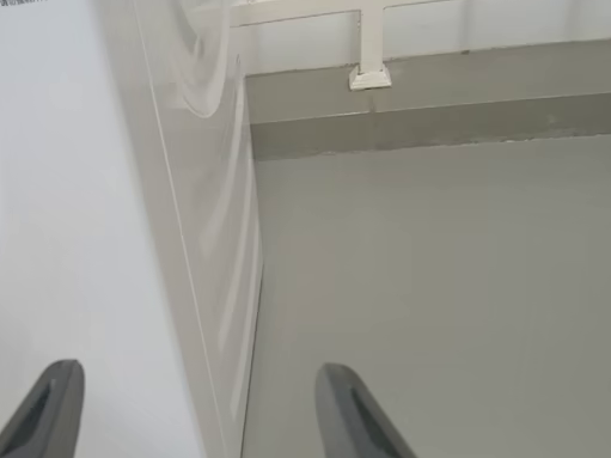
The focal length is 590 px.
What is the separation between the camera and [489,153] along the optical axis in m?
1.013

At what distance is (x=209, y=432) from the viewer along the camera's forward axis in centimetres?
41.2

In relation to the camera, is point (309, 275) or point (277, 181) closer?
point (309, 275)

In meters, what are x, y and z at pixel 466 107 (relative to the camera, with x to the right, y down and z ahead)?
(0.246, -0.187, 1.001)

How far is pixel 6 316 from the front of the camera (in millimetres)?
322

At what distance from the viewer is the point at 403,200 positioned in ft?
3.029

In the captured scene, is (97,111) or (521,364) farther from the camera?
(521,364)

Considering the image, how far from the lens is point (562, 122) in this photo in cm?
101.1

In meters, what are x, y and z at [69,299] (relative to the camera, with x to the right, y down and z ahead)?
(-0.132, 0.040, 0.315)

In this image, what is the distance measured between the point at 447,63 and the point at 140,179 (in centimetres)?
95.5

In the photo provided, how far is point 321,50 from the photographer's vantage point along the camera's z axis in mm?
1090

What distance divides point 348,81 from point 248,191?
50.8 centimetres

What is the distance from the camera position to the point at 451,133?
1.020 m

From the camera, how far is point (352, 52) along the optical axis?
1104mm

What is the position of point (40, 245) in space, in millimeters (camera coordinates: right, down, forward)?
(-140, 8, 294)

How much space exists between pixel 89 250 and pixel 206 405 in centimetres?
16.1

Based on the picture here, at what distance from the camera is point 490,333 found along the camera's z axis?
0.684 meters

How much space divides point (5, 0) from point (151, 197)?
10.9 cm

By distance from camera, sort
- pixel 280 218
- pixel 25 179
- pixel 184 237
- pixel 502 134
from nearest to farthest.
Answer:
pixel 25 179, pixel 184 237, pixel 280 218, pixel 502 134

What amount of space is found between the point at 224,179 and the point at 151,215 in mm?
221

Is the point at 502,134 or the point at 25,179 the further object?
the point at 502,134

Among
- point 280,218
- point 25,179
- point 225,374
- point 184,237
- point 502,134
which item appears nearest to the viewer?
point 25,179

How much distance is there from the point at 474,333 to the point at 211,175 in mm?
385
